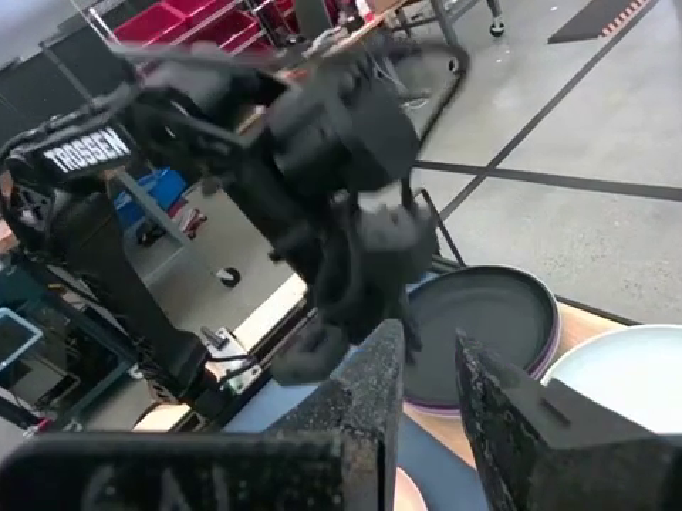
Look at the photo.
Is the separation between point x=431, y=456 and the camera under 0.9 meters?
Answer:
yes
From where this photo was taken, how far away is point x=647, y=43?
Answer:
about 2.47 meters
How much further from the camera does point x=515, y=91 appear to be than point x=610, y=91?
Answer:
about 0.52 meters
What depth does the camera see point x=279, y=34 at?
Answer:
about 4.20 meters
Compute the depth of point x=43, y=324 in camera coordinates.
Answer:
about 2.39 meters
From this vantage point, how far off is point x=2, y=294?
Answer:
about 2.22 meters
